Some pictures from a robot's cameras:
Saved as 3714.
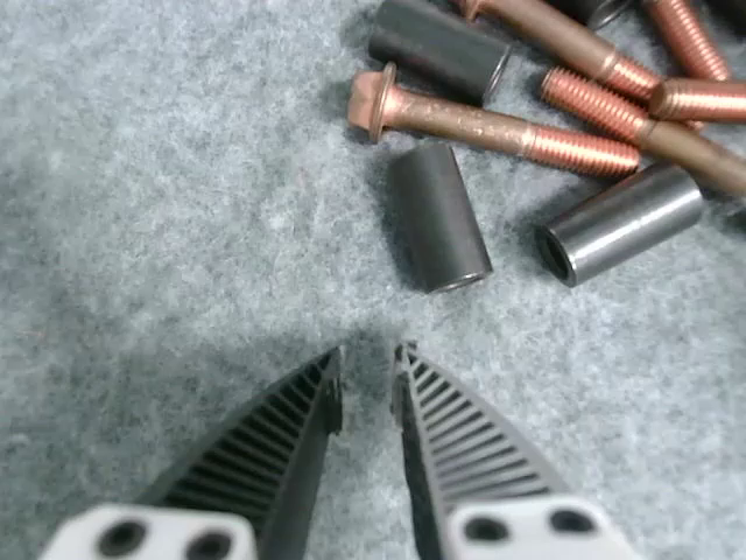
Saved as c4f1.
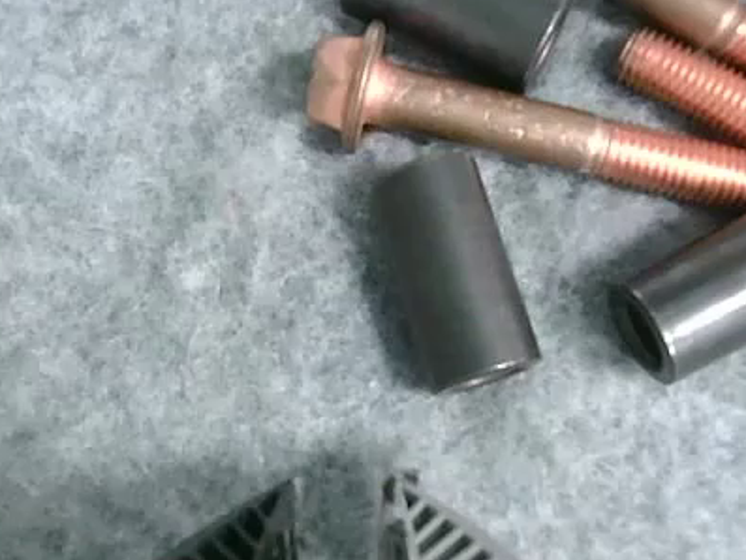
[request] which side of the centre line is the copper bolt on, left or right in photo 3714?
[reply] right
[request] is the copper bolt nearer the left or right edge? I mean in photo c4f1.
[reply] right
